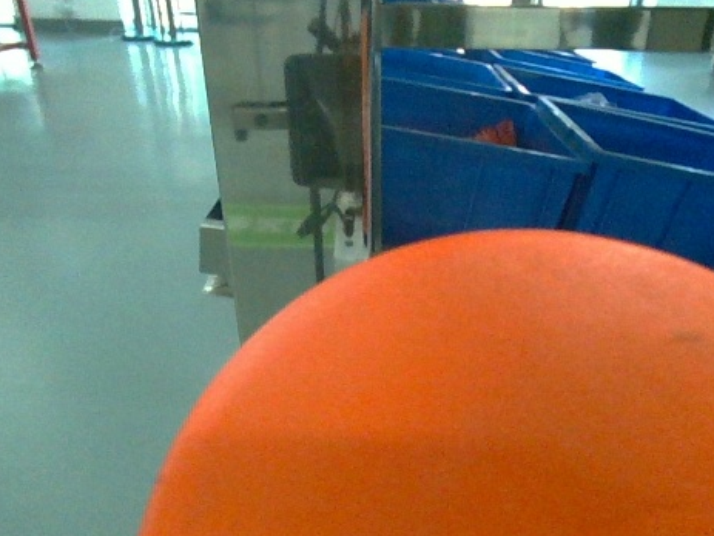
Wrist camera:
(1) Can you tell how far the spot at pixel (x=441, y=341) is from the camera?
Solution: Maybe 7.1 centimetres.
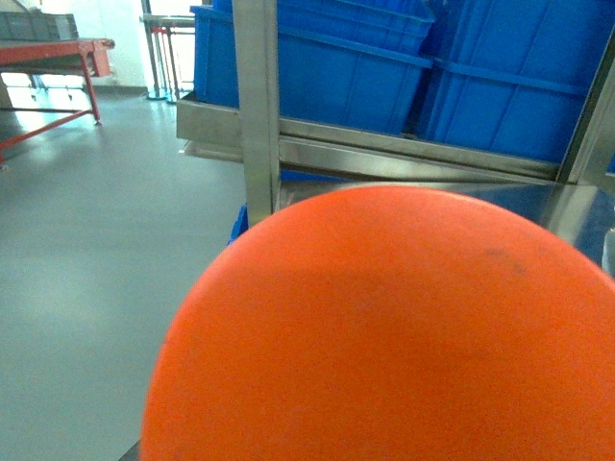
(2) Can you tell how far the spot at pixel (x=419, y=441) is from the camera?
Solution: Maybe 5.5 centimetres.
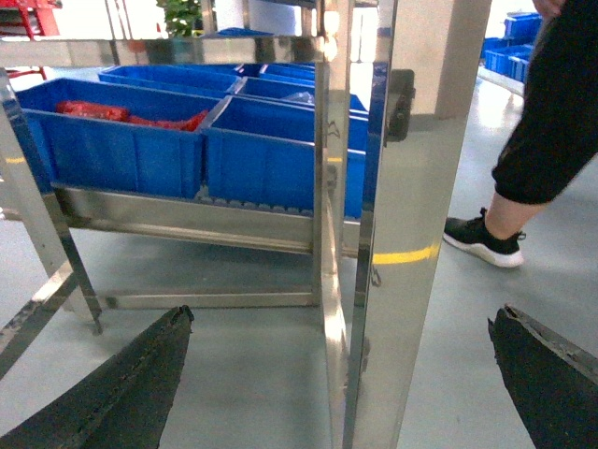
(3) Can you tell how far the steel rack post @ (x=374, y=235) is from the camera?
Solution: Maybe 18.7 centimetres.
